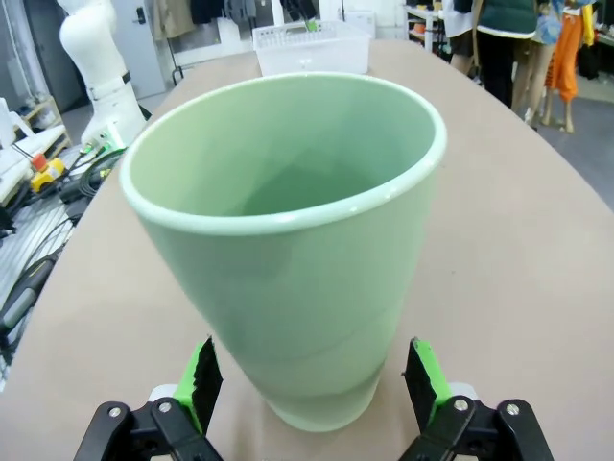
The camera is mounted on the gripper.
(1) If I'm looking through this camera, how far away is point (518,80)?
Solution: around 1.728 m
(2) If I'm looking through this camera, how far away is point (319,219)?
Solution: around 0.061 m
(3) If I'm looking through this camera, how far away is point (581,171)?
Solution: around 1.698 m
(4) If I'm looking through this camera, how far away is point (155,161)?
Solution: around 0.092 m
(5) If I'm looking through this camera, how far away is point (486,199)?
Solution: around 0.297 m
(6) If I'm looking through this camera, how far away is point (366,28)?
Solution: around 3.234 m
